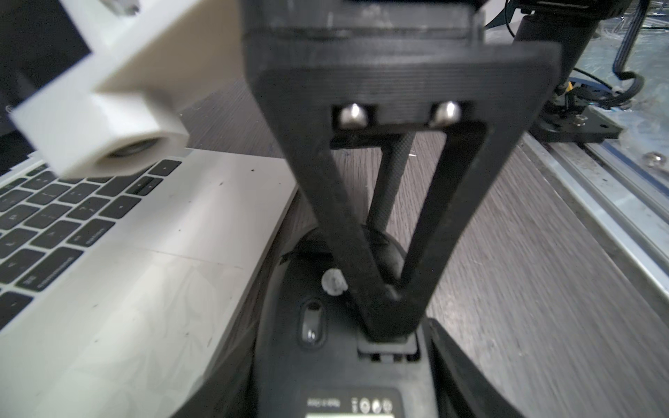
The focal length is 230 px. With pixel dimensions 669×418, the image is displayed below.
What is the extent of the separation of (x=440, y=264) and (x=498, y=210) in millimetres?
122

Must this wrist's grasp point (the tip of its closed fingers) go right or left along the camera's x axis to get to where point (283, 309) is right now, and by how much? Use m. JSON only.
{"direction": "left", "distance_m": 0.019}

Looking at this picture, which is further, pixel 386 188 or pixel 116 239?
pixel 116 239

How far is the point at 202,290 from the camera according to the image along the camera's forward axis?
0.113 metres

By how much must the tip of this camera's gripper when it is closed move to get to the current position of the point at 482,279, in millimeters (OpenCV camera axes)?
(73, -12, 26)

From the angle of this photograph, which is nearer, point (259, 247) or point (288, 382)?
point (288, 382)

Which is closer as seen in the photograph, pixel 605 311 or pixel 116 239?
pixel 605 311

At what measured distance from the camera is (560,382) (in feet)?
0.300

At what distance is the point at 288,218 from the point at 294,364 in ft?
0.298

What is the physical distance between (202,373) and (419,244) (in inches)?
3.73

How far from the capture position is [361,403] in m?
0.062

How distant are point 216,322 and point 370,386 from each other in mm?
74

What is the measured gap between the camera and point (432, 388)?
6.7cm

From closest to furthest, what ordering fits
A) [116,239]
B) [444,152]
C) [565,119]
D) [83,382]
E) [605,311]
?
[444,152] → [83,382] → [605,311] → [116,239] → [565,119]

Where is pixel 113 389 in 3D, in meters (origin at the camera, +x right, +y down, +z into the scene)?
(-0.084, 0.065, 0.087)

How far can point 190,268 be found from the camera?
121mm

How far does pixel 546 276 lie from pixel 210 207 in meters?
0.196

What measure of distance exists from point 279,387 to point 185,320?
65 millimetres

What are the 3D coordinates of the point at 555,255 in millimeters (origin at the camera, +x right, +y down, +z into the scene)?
(121, 29, 132)

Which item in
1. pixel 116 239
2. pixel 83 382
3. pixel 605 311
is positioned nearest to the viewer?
pixel 83 382

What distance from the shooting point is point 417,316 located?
70mm

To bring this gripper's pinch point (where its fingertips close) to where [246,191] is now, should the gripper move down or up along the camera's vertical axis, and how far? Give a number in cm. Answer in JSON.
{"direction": "up", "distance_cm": 5.7}

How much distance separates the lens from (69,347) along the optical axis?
0.096 m

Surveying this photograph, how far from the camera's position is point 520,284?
120mm

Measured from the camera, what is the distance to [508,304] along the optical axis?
113mm

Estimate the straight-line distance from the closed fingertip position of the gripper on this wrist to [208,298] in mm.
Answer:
65

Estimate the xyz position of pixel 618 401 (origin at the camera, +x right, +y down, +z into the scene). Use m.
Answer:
(0.104, 0.071, 0.087)
